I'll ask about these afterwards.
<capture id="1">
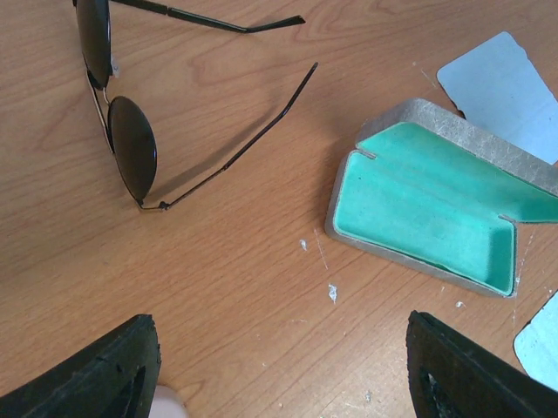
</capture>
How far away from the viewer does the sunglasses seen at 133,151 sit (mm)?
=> 179mm
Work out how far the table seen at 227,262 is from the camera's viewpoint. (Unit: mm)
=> 216mm
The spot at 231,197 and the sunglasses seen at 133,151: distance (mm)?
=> 69mm
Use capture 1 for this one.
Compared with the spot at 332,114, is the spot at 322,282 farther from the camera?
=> no
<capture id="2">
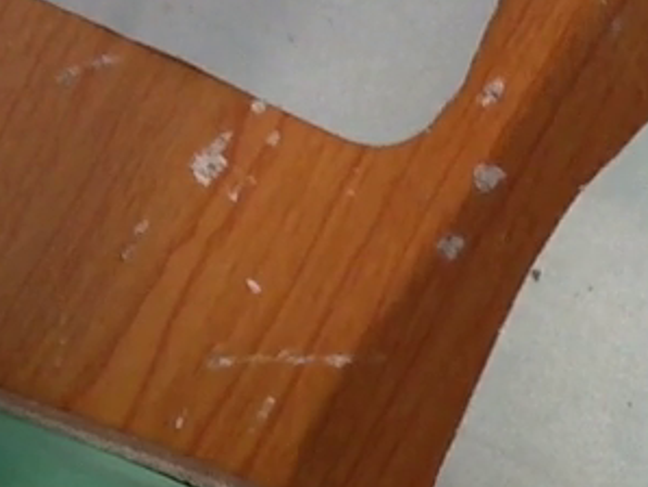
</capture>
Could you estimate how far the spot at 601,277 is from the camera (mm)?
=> 115mm
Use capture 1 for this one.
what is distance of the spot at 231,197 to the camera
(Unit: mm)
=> 227mm
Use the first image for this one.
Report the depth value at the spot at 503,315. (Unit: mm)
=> 275mm
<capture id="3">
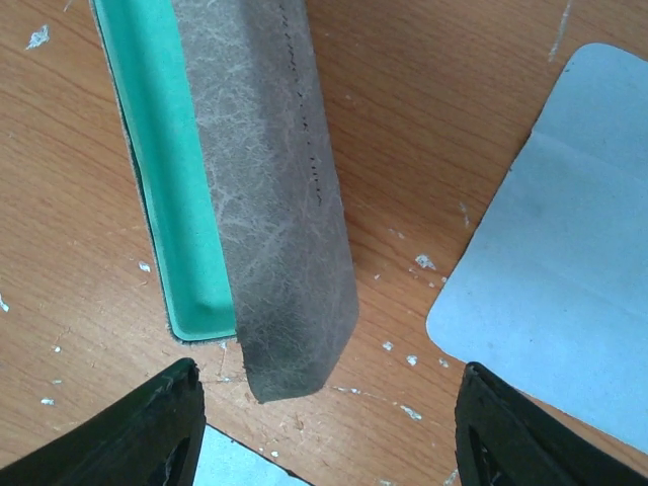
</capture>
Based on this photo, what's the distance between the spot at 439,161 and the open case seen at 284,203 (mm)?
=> 98mm
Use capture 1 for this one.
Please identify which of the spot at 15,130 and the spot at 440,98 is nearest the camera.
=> the spot at 15,130
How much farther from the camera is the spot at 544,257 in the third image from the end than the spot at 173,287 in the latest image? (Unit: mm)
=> 141mm
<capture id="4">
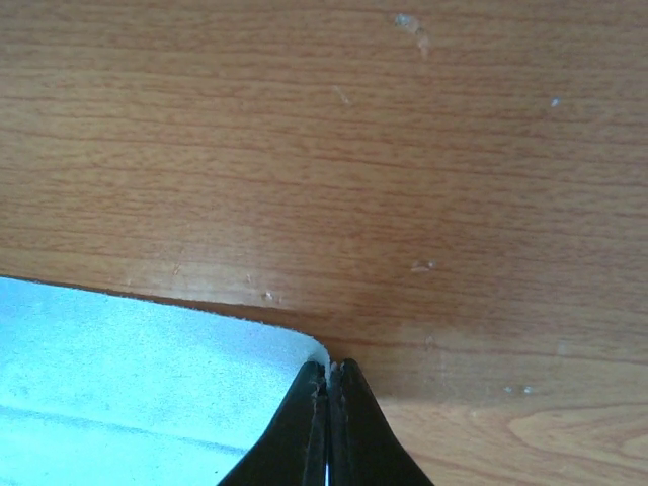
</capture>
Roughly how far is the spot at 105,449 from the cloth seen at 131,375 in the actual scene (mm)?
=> 29mm
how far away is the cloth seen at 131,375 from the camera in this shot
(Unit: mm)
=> 102mm
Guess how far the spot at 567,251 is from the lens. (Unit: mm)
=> 81mm
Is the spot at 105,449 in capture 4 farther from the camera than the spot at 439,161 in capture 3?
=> no
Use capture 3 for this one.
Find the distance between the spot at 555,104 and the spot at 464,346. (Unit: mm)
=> 107mm
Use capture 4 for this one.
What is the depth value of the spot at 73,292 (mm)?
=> 98mm
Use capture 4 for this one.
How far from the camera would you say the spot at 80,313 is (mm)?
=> 99mm
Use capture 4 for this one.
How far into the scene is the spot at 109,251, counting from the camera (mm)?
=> 94mm
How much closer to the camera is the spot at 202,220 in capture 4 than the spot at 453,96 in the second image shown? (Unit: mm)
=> 46mm
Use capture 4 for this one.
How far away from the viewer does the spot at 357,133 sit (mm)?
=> 80mm
